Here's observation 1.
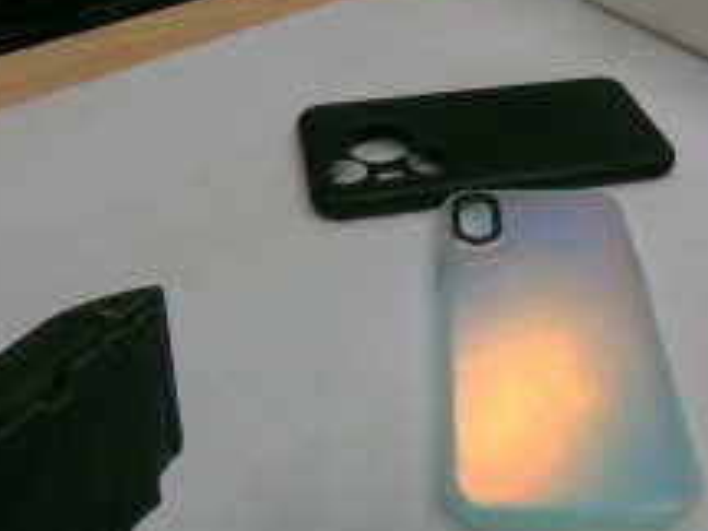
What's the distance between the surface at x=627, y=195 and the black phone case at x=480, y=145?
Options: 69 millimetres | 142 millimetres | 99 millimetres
69 millimetres
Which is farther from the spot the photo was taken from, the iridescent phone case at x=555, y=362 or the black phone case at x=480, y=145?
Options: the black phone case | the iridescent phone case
the black phone case
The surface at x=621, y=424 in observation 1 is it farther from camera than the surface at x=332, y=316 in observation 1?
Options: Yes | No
No
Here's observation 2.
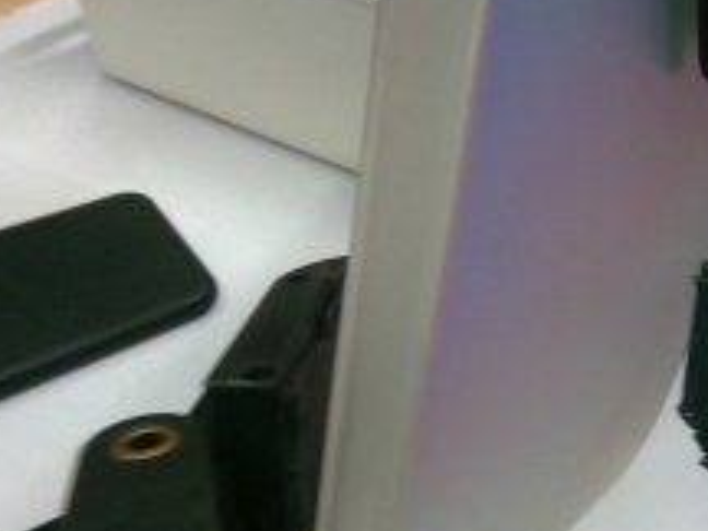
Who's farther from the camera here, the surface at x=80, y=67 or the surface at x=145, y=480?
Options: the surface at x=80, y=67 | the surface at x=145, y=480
the surface at x=80, y=67
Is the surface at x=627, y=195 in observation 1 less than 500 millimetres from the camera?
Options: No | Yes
Yes
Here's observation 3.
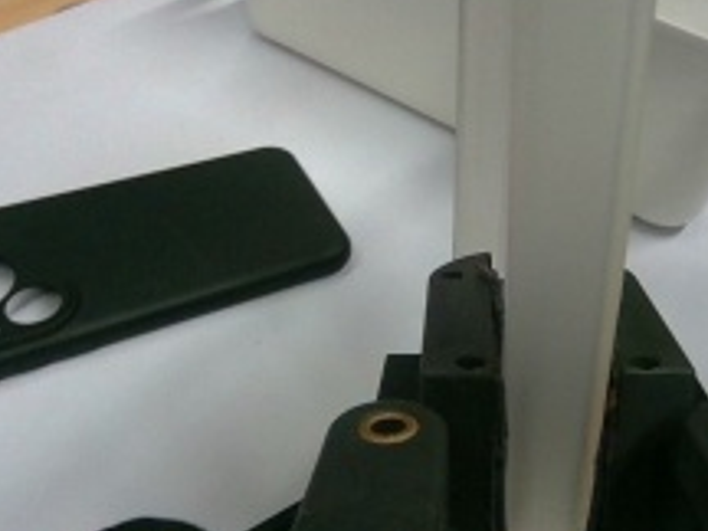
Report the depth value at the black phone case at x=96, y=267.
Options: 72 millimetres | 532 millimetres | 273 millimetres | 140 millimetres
273 millimetres
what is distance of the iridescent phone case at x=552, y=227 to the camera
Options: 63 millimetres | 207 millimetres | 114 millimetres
63 millimetres
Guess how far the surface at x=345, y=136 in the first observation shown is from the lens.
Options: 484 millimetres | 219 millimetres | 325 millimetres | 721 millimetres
325 millimetres
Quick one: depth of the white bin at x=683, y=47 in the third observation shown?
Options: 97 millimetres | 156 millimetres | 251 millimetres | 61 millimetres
251 millimetres
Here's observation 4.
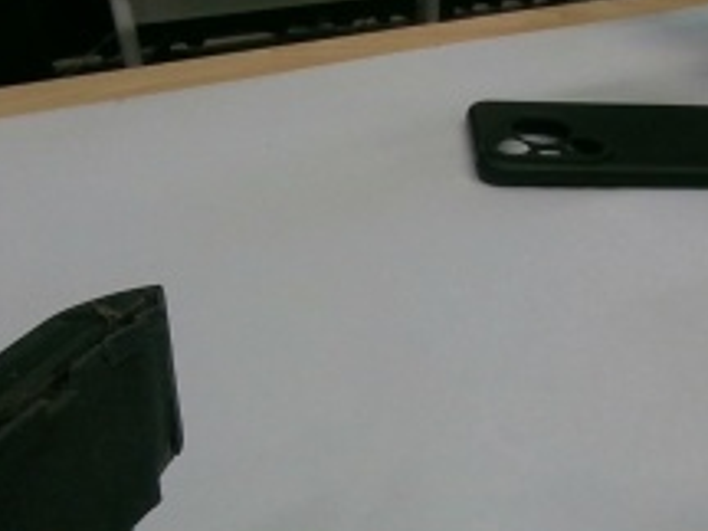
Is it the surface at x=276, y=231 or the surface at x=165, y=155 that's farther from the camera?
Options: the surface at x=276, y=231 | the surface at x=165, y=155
the surface at x=165, y=155
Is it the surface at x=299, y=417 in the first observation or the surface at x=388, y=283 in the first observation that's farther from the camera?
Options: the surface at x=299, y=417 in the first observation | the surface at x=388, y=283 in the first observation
the surface at x=388, y=283 in the first observation
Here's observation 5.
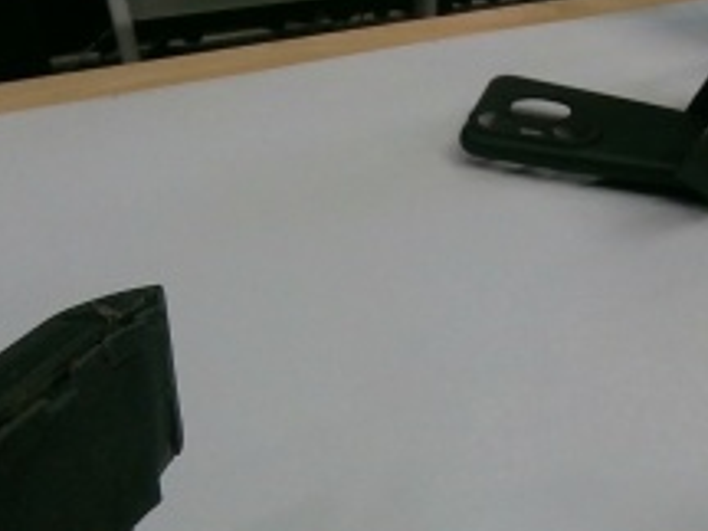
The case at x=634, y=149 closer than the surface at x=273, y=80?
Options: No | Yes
Yes
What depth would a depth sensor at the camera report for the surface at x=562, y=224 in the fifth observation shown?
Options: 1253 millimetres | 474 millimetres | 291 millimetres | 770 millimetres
291 millimetres
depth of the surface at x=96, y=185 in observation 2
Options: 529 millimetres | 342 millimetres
342 millimetres
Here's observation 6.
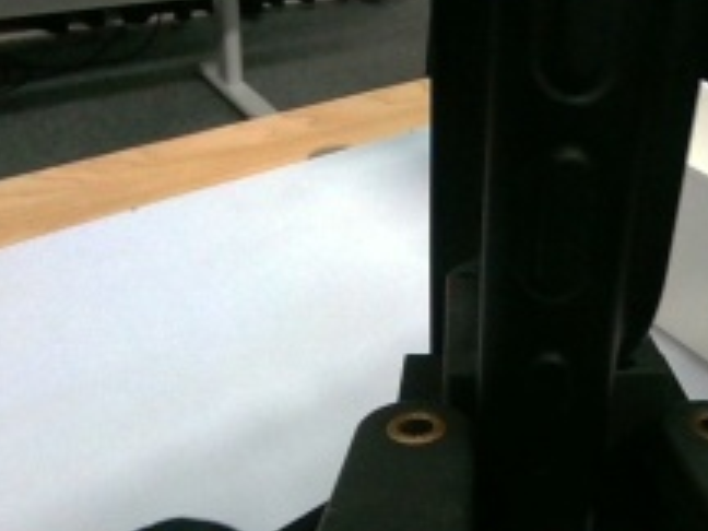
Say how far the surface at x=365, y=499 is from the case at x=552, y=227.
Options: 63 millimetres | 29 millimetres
29 millimetres
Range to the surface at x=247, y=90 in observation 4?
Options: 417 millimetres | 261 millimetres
417 millimetres
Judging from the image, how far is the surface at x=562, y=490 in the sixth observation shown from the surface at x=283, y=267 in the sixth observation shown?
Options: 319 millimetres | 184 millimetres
319 millimetres
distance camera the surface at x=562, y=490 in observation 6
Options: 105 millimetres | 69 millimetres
69 millimetres
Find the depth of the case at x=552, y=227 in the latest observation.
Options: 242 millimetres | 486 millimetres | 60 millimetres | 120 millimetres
60 millimetres
